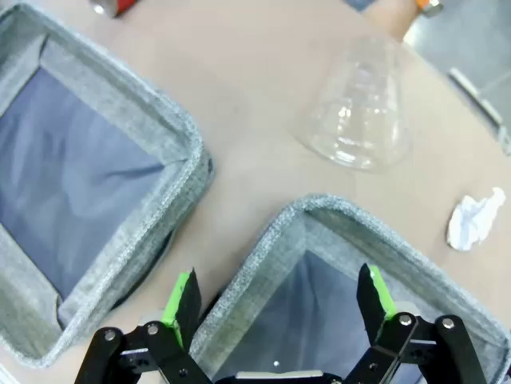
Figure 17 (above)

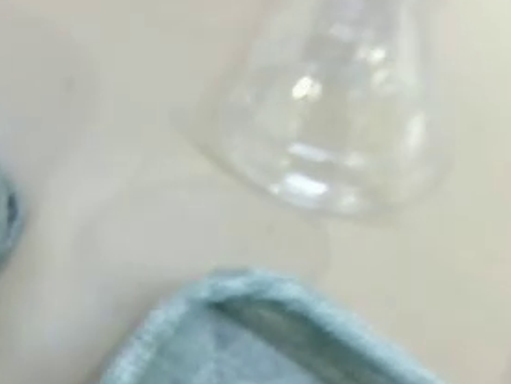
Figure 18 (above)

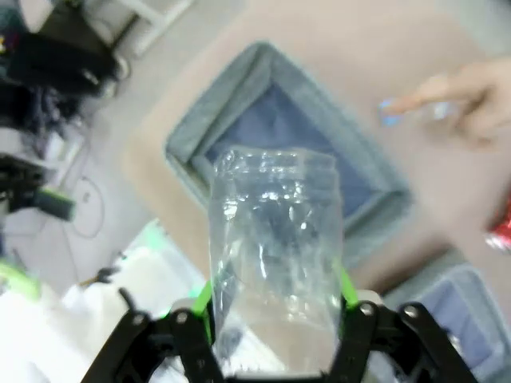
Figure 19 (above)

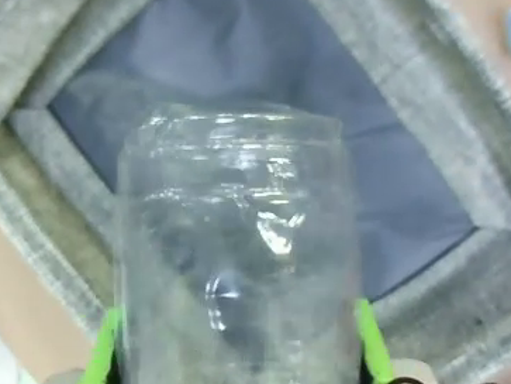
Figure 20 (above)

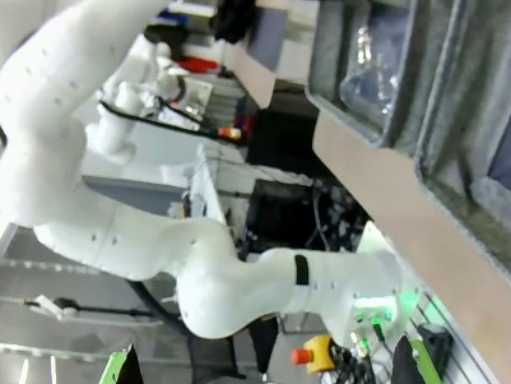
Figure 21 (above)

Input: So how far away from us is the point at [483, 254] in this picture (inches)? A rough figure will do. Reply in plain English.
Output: From the viewpoint of this photo, the point at [483, 254] is 13in away.
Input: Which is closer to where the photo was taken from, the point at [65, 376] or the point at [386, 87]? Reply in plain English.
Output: Of the point at [65, 376] and the point at [386, 87], nearest the camera position is the point at [386, 87].
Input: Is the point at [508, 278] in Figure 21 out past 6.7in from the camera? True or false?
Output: True
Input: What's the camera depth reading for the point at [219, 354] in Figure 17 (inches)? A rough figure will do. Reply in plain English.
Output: The point at [219, 354] in Figure 17 is at a depth of 9in.
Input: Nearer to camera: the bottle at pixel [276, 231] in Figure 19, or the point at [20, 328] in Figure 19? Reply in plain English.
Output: Of the point at [20, 328] in Figure 19 and the bottle at pixel [276, 231] in Figure 19, the one nearer the lens is the bottle at pixel [276, 231] in Figure 19.
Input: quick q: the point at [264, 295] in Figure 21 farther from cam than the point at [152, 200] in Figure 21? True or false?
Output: False
